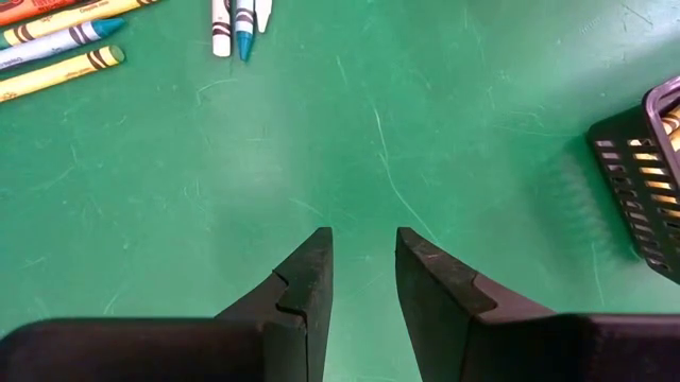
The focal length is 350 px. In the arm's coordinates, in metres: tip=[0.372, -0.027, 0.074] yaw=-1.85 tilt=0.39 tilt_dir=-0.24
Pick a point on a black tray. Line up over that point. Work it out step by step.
Black tray: at (648, 181)
Spot straight below the gripper: (360, 226)
Gap right in the image ≈ 0.129 m
Gap up in the image ≈ 0.022 m
Image right, in the arm's axes = (cos(yaw), sin(yaw)) = (cos(-1.85), sin(-1.85)) = (-0.276, -0.961)
Image up, in the arm's axes = (-sin(yaw), cos(yaw)) = (0.961, -0.276)
Move = gap right × image right + gap up × image up = 0.129 × (-0.276, -0.961) + 0.022 × (0.961, -0.276) = (-0.014, -0.130) m
New position = tip + move = (0.372, -0.027) + (-0.014, -0.130) = (0.358, -0.157) m
Length of the move = √((-0.014)² + (-0.130)²) = 0.131 m
Lined up already (within 0.02 m)? 0.131 ≥ 0.02, so no
